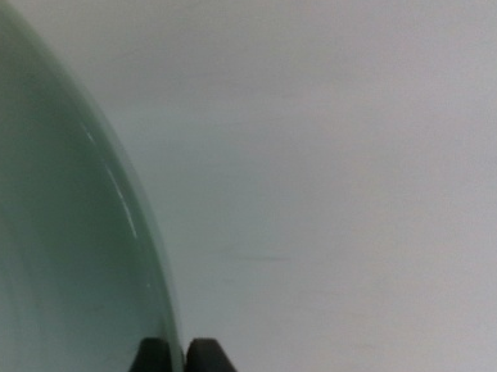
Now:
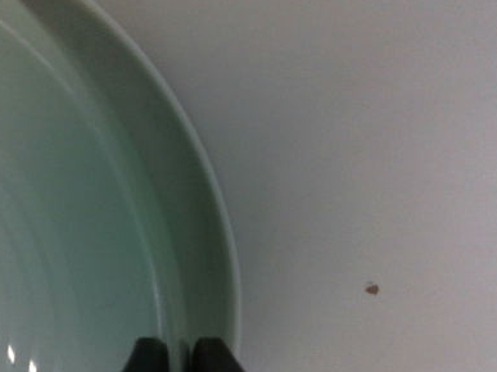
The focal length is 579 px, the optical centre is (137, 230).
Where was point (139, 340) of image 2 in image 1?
on the gripper
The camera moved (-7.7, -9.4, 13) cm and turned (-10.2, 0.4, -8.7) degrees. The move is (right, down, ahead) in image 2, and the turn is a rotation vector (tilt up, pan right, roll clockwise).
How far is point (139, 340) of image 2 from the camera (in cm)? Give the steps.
In image 1: it moves with the camera, so can't triangulate
Depth: about 11.7 cm
